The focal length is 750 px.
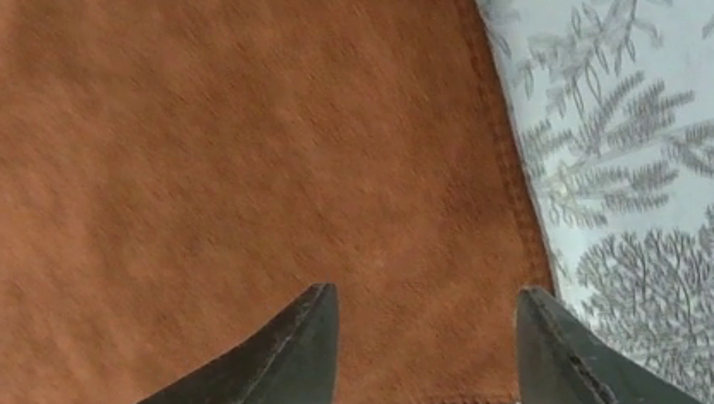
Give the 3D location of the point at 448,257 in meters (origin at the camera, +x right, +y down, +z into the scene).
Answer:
(0.029, 0.017, 0.232)

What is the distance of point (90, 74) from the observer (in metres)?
0.26

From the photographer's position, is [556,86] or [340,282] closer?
[556,86]

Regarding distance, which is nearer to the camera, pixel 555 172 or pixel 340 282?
pixel 555 172

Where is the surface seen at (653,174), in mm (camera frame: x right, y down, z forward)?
(82, -8, 199)

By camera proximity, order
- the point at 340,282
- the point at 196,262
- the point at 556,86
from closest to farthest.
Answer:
the point at 556,86 → the point at 340,282 → the point at 196,262

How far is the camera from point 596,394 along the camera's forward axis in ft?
0.28

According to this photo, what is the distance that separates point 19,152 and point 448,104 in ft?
0.56

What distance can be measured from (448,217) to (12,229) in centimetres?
18.2

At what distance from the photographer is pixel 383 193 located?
233mm

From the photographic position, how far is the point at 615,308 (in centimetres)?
21.8

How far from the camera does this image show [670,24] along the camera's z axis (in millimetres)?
183

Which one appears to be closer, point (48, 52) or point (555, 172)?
point (555, 172)

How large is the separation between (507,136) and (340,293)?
0.269 ft

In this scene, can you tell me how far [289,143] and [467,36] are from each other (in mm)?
68

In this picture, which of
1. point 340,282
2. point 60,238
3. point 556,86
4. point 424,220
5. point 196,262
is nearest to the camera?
point 556,86

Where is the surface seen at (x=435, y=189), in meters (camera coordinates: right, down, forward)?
(0.024, -0.004, 0.225)

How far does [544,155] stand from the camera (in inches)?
8.25

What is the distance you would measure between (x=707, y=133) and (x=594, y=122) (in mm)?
30

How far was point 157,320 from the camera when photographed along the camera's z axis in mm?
293

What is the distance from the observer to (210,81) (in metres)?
0.24

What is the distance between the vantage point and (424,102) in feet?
0.71

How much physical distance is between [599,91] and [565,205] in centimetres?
3.5
